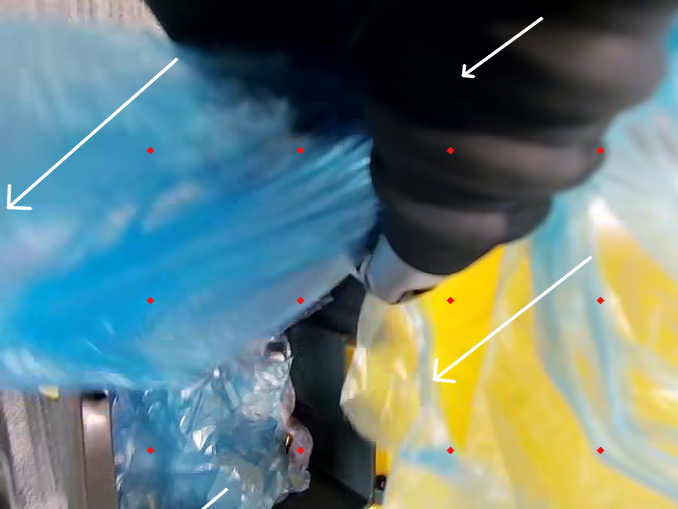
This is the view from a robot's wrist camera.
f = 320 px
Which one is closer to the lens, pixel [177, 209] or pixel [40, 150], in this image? pixel [40, 150]
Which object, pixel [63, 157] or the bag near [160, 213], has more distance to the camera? the bag near [160, 213]
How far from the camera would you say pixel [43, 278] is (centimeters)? 11.9 centimetres
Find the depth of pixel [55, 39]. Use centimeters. 9.6 centimetres
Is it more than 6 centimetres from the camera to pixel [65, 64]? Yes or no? yes
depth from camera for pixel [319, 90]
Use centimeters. 8.8 centimetres
